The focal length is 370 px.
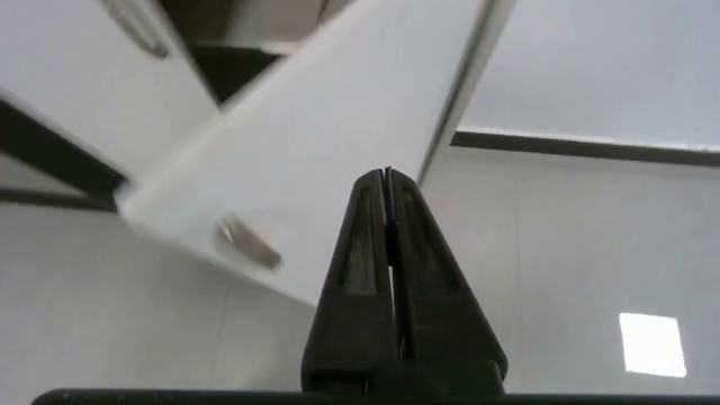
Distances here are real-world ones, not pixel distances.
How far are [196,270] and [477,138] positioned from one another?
89.5cm

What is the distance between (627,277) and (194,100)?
3.585 ft

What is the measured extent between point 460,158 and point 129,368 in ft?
3.490

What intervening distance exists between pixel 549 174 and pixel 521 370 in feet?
1.759

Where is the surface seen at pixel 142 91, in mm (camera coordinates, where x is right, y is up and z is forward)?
(-260, 132, 439)

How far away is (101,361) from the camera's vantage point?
95.8cm

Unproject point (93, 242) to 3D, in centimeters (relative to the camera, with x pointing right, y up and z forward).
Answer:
(-76.2, -11.8, 105.2)

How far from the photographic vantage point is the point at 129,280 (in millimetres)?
1014

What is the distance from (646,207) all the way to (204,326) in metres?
1.250

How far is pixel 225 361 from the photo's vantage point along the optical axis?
0.953 metres

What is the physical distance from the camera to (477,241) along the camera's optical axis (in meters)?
1.010

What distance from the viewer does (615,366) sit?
0.897 m

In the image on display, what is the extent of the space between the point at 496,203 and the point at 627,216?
0.355 m

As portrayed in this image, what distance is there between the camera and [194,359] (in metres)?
0.953

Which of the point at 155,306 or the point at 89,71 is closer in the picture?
the point at 89,71

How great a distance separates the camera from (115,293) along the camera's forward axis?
1.005 m

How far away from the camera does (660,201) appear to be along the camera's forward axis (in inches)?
39.74

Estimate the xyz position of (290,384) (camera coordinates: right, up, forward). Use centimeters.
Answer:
(-16.8, -45.4, 91.0)

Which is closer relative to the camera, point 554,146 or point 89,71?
point 89,71

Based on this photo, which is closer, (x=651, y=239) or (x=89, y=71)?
(x=89, y=71)

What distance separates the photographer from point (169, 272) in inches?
40.03
